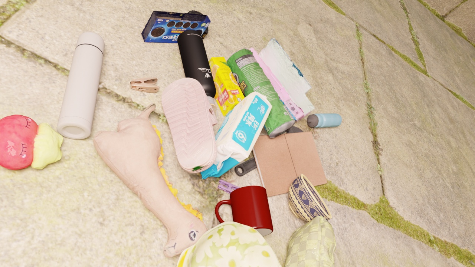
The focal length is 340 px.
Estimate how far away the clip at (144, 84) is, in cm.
71.6
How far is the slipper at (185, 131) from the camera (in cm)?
67.9
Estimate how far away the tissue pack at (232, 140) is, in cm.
71.1
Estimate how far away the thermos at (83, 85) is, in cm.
62.2
